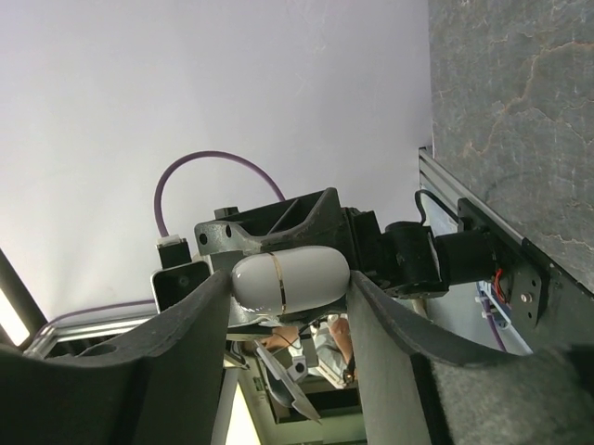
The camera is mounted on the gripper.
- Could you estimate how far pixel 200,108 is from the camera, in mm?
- approx. 667mm
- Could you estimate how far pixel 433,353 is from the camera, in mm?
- approx. 63mm
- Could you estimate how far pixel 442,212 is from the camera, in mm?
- approx. 602mm
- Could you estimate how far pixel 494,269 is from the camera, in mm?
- approx. 412mm
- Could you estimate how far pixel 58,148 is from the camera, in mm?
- approx. 701mm
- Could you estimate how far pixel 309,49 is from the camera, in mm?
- approx. 623mm
